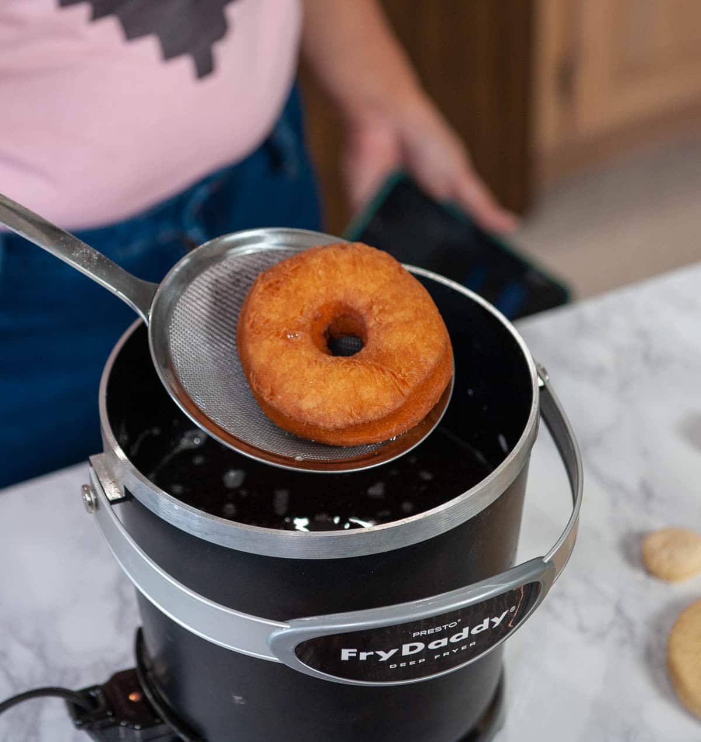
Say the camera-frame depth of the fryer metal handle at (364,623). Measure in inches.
20.0
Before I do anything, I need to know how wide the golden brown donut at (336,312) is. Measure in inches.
3.5
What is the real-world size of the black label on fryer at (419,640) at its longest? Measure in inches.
3.5
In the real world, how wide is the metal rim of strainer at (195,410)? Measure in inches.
4.8
